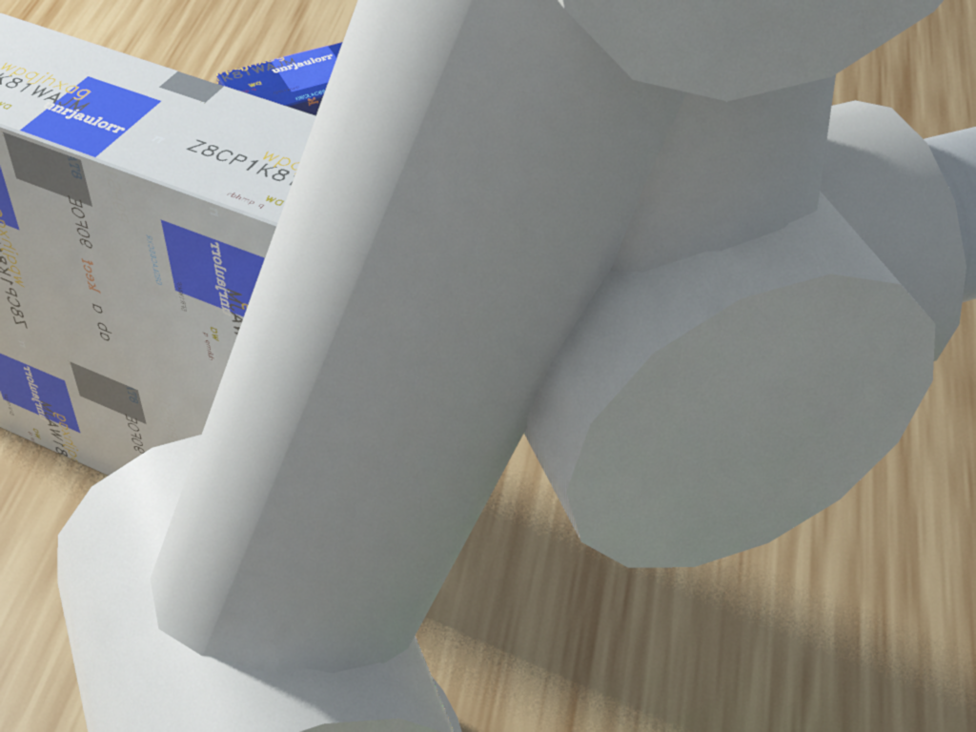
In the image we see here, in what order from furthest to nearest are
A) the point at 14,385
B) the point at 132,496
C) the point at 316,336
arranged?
the point at 14,385 → the point at 132,496 → the point at 316,336

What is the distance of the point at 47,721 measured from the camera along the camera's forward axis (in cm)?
53.5

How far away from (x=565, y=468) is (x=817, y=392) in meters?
0.066

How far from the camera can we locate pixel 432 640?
561 millimetres

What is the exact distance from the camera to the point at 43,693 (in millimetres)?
543

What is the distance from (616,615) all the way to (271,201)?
0.226m

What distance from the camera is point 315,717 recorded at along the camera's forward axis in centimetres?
36.9

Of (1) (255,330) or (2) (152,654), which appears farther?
(2) (152,654)

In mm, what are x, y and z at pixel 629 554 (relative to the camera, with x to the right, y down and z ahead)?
(37, 49, 367)

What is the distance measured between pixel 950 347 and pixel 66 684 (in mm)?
430

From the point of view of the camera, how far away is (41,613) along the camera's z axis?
1.865 feet

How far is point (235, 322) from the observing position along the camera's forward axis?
497 mm

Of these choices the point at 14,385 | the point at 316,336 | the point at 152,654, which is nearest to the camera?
the point at 316,336

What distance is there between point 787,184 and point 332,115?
0.103 meters

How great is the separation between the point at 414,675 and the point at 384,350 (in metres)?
0.127

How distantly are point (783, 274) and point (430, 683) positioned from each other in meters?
0.167

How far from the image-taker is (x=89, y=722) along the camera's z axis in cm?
41.7

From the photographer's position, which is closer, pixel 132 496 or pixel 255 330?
pixel 255 330

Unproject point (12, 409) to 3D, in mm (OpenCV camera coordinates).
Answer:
(-209, 19, 621)

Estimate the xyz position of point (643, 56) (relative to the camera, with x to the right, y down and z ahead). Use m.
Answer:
(0.028, -0.056, 0.253)

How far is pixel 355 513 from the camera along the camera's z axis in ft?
1.129

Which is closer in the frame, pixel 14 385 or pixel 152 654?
pixel 152 654

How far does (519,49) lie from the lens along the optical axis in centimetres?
27.2
